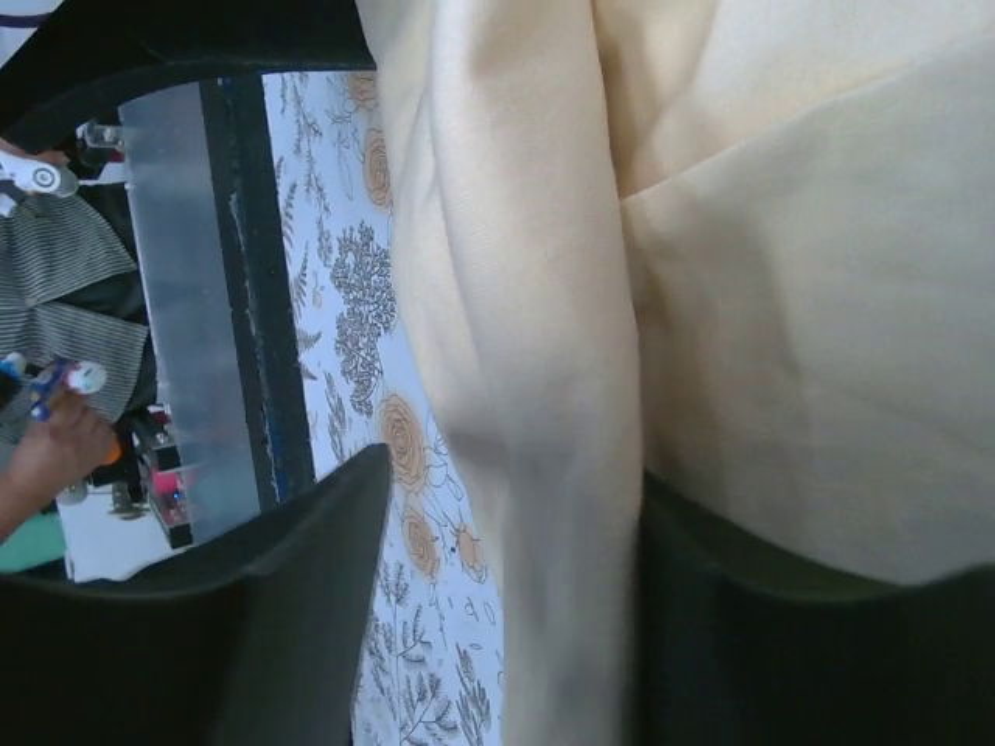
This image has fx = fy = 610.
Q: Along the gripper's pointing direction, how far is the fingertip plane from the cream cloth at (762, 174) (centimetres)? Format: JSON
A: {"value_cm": 1.1}
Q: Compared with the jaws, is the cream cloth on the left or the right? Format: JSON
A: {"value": "right"}
